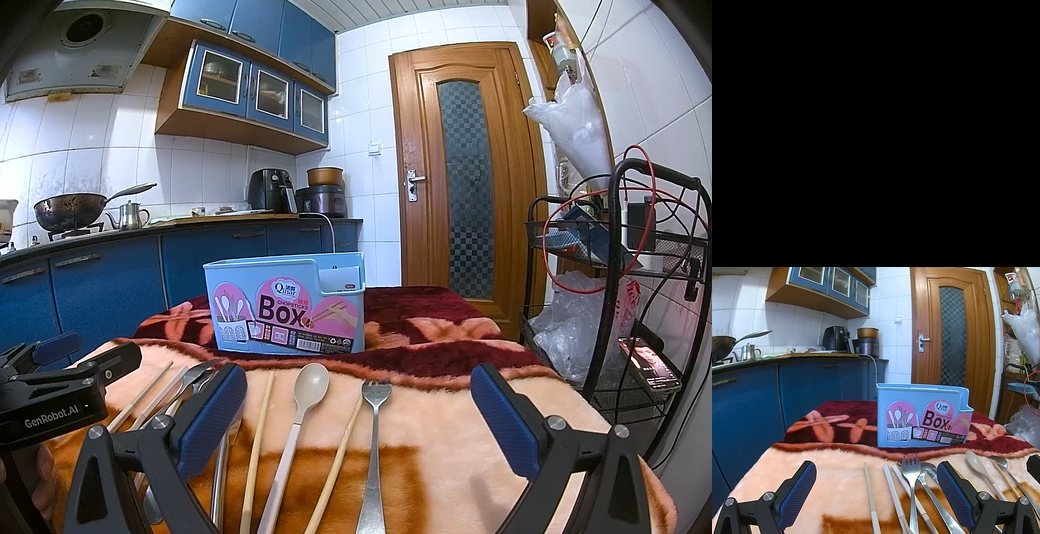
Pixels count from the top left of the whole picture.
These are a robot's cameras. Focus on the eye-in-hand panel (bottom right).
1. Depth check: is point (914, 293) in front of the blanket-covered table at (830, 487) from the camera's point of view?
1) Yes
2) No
2) No
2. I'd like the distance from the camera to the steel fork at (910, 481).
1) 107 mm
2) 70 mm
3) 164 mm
3) 164 mm
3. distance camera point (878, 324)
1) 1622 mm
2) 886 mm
1) 1622 mm
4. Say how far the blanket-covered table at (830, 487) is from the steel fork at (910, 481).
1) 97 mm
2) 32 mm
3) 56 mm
1) 97 mm
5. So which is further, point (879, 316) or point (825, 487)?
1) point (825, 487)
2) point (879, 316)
2) point (879, 316)
